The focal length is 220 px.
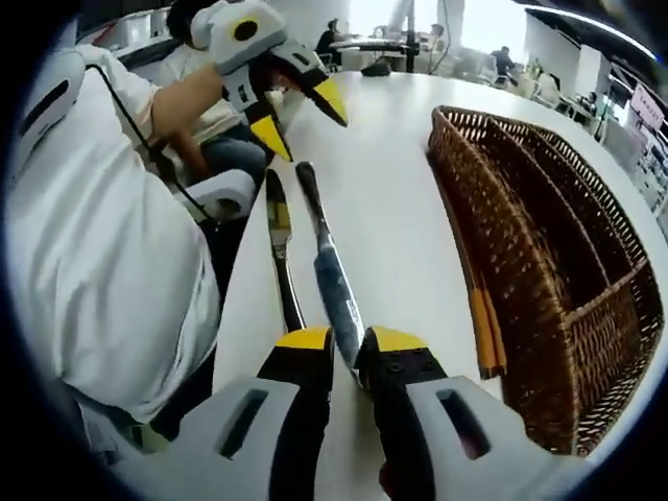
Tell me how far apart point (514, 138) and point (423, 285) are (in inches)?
10.77

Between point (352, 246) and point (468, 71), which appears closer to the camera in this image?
point (352, 246)

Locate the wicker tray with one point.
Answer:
(544, 240)

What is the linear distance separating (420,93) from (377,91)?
0.327ft

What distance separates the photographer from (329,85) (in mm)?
165

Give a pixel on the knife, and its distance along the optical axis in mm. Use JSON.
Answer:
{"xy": [331, 273], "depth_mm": 145}

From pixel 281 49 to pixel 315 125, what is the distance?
14.1cm

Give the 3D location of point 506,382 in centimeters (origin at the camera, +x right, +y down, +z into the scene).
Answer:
(10.0, 9.2, 8.6)

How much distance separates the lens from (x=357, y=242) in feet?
0.533

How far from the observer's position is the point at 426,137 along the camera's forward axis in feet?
0.862

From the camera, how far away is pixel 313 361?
7.3 centimetres

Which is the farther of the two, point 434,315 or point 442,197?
point 442,197

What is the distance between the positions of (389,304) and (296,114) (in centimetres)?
34.6

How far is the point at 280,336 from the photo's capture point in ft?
0.397

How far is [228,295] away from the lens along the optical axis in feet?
0.457

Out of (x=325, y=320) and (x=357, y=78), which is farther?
(x=357, y=78)

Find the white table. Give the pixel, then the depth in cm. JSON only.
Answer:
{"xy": [397, 177], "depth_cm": 20.8}

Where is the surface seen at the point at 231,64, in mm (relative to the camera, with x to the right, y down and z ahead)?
(-114, -171, 150)

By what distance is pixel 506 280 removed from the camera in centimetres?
11.1

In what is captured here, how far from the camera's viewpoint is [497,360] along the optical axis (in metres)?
0.093
